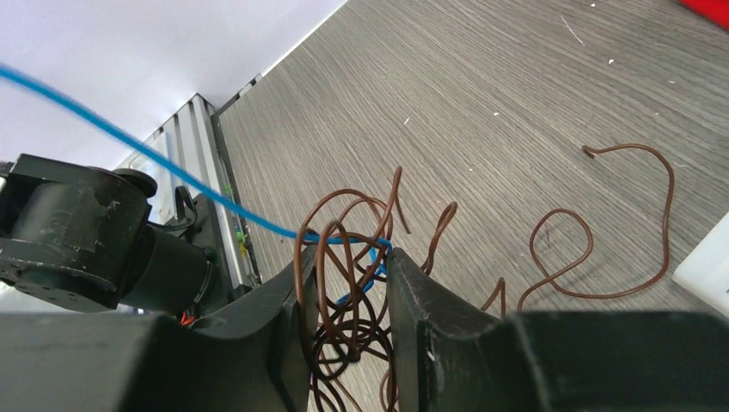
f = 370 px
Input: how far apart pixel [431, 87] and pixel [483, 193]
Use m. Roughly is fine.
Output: ~0.11 meters
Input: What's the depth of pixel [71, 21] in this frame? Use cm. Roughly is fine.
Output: ~42 centimeters
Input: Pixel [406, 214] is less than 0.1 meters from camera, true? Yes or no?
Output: no
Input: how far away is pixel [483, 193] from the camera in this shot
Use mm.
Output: ~233 millimeters
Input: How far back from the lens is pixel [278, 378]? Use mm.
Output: ~70 millimeters
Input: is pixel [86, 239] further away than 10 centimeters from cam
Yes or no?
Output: yes
